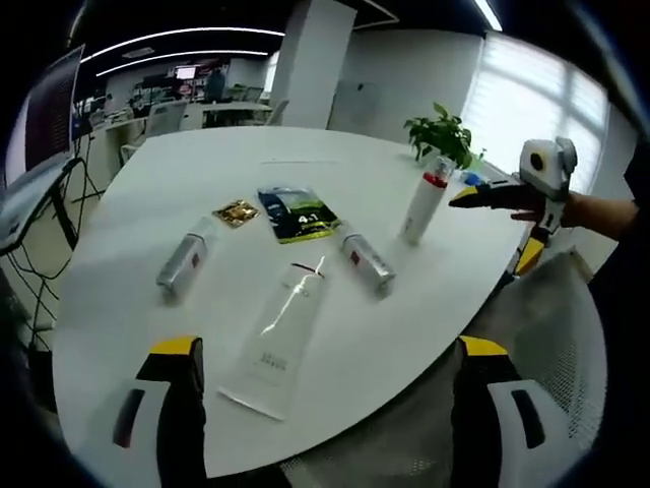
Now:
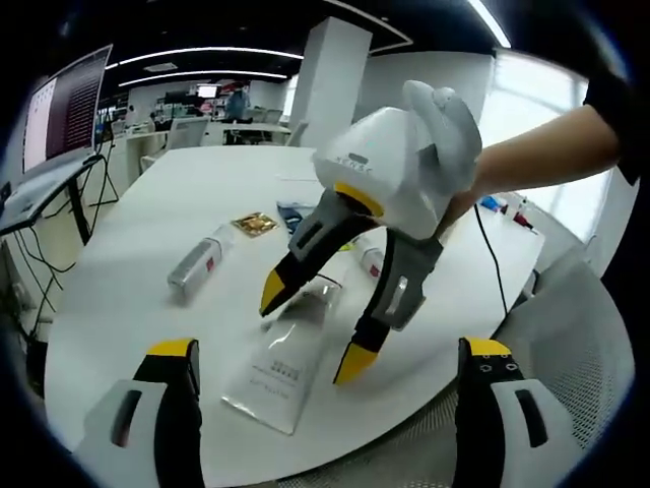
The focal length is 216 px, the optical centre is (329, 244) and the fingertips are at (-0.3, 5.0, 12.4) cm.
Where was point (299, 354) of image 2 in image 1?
[285, 345]
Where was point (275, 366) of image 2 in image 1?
[265, 358]
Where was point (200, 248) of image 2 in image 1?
[185, 245]
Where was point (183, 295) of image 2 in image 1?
[172, 294]
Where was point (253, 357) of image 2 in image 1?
[244, 349]
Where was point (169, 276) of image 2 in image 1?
[157, 276]
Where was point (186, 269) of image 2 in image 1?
[174, 268]
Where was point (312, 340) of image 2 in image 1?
[297, 331]
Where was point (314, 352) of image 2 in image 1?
[300, 341]
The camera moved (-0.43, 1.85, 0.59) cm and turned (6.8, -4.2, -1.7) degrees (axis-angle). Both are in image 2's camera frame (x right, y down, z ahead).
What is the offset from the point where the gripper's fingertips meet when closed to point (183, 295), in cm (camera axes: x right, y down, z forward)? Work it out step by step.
Match in image 1: (172, 294)
Lens distortion: significant, but it mostly cancels in the depth
Corrected for the turn = (172, 294) rotated by (-6.8, 4.2, 1.7) degrees = (189, 314)
Disparity in y = 314 - 295 = 19 px
Pixels from centre = 314 - 244 = 70 px
Depth = (focal length * move down - pixels from centre * move ahead) / disparity = (216 * 1.85 - 70 * 0.59) / 19 = (399.6 - 41.3) / 19 = 358.3 / 19 = 18.9 cm
Right of the camera ≈ -15.8 cm
Down from the camera ≈ 5.5 cm
From the fingertips = (right, down, depth) - fingertips = (-15.8, 5.5, 18.9) - (-0.3, 5.0, 12.4) = (-15.5, 0.5, 6.5) cm
Would the fingertips close on that exact spot? no
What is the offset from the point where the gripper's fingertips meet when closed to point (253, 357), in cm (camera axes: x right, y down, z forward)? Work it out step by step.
Match in image 1: (244, 349)
Lens distortion: significant, but it mostly cancels in the depth
Corrected for the turn = (244, 349) rotated by (-6.8, 4.2, 1.7) degrees = (253, 377)
Disparity in y = 377 - 357 = 20 px
Pixels from centre = 377 - 244 = 133 px
Depth = (focal length * move down - pixels from centre * move ahead) / disparity = (216 * 1.85 - 133 * 0.59) / 20 = (399.6 - 78.47) / 20 = 321.13 / 20 = 16.1 cm
Right of the camera ≈ -6.6 cm
Down from the camera ≈ 9.8 cm
From the fingertips = (right, down, depth) - fingertips = (-6.6, 9.8, 16.1) - (-0.3, 5.0, 12.4) = (-6.3, 4.8, 3.7) cm
Would the fingertips close on that exact spot? no
